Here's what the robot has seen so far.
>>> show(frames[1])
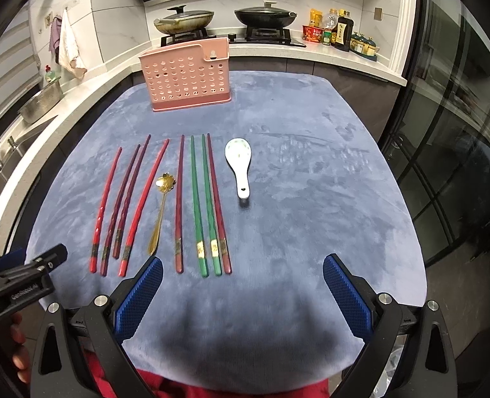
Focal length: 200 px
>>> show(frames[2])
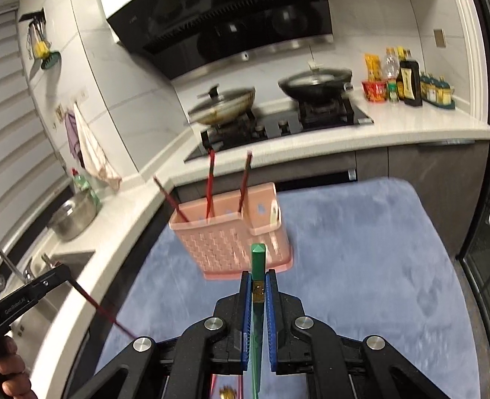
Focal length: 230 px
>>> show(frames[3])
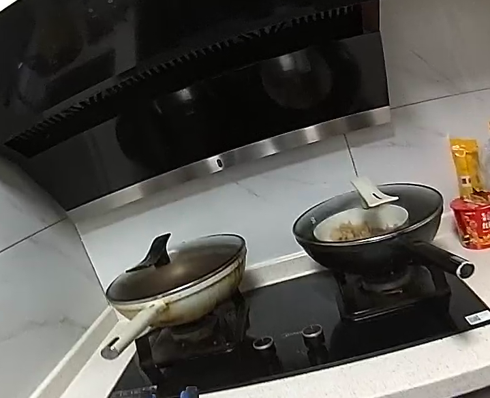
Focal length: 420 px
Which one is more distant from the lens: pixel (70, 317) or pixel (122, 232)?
Pixel (122, 232).
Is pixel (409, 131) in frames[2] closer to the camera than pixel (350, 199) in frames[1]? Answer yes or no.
No.
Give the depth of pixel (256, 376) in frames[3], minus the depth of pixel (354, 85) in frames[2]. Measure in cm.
-35.1cm.
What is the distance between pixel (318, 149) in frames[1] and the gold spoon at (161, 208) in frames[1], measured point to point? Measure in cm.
25.8cm.
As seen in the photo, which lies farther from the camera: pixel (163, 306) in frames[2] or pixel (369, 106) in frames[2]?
Pixel (369, 106) in frames[2].
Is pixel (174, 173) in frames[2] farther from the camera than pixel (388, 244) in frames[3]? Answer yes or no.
Yes.
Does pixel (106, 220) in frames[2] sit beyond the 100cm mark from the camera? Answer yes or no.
No.
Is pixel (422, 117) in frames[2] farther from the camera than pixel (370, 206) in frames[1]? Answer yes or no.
Yes.
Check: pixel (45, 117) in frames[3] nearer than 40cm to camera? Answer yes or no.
No.
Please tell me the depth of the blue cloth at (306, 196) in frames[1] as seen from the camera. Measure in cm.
25.1cm.
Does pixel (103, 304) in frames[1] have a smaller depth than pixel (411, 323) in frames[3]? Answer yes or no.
Yes.
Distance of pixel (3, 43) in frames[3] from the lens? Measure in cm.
68.1cm.
